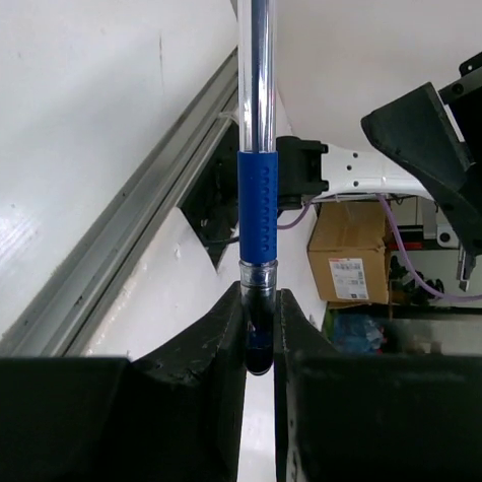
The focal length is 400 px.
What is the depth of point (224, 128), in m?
0.580
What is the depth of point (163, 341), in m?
0.444
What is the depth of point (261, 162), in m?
0.102
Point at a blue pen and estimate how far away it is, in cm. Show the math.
Location: (258, 154)
Endpoints: (238, 187), (277, 187)
Size in pixels = 277 - 238 = 39 px
True size ~ 1.0 cm
Distance from the camera = focal length * true size / size in pixels = 400 * 1.0 / 39 = 10.3 cm
